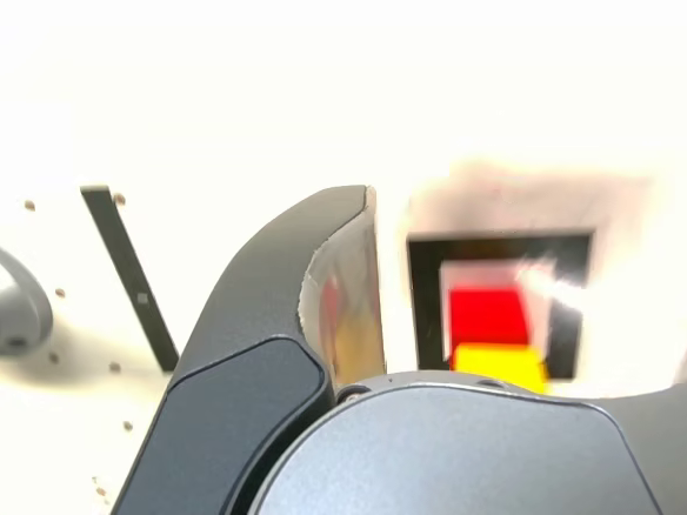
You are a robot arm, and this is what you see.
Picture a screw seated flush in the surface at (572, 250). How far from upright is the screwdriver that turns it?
0°.

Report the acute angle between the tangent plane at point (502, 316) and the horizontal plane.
88°.

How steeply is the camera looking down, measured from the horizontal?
57°.

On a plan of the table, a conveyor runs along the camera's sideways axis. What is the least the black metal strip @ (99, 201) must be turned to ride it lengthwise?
80°.

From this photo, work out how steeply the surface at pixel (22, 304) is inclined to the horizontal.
24°.

